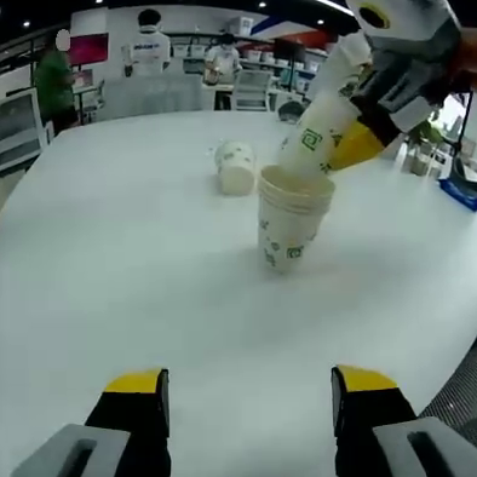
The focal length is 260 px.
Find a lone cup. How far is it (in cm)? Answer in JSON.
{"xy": [236, 166], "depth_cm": 37.0}
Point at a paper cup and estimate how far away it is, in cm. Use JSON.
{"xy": [320, 132], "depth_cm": 19.2}
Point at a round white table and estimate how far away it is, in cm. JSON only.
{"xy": [98, 264], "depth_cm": 26.4}
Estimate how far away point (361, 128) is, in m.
0.167
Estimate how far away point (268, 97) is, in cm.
280.7
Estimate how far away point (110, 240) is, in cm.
29.8
